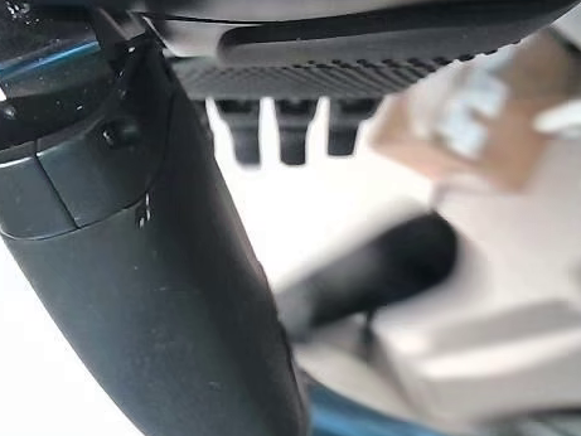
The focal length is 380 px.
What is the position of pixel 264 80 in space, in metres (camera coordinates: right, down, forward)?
(-0.006, -0.031, 0.084)

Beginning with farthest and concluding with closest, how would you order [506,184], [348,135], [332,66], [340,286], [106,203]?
[506,184] → [340,286] → [348,135] → [332,66] → [106,203]

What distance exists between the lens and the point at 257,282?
86 millimetres

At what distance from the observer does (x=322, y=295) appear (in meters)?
0.220

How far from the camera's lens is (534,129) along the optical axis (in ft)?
3.140

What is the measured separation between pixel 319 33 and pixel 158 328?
2.34 inches

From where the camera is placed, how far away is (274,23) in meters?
0.060

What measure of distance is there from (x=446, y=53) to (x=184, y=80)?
0.053 m

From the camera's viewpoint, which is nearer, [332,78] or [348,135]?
[332,78]

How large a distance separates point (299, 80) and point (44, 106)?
52mm

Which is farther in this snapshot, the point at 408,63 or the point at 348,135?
the point at 348,135

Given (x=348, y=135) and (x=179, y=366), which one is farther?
(x=348, y=135)

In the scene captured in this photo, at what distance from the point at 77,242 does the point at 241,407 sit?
0.175 feet

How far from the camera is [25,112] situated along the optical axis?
5.6 cm

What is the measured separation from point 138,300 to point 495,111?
1.028 meters

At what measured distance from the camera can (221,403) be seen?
8.4 centimetres

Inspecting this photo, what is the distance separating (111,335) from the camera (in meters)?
0.069

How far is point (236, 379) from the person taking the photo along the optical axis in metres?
0.083

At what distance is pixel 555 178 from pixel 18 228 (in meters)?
1.107

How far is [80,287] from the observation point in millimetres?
63

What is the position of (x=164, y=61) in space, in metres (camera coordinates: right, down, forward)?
(-0.022, -0.028, 0.064)

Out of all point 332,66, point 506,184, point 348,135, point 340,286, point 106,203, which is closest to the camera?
point 106,203

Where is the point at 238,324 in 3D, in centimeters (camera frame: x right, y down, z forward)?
(-1.1, 2.3, 8.1)
